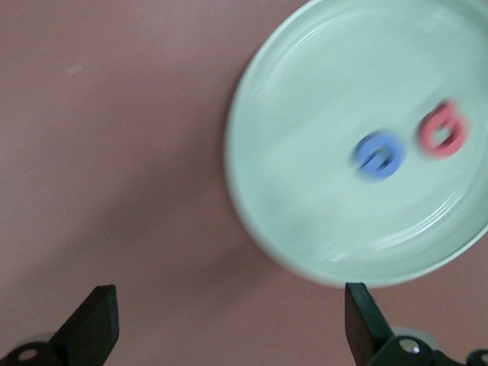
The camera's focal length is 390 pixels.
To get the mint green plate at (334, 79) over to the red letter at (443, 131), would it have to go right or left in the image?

right

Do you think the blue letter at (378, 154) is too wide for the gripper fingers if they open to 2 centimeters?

yes

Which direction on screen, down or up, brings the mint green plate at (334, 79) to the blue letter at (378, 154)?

down

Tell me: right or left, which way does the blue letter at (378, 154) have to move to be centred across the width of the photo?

left

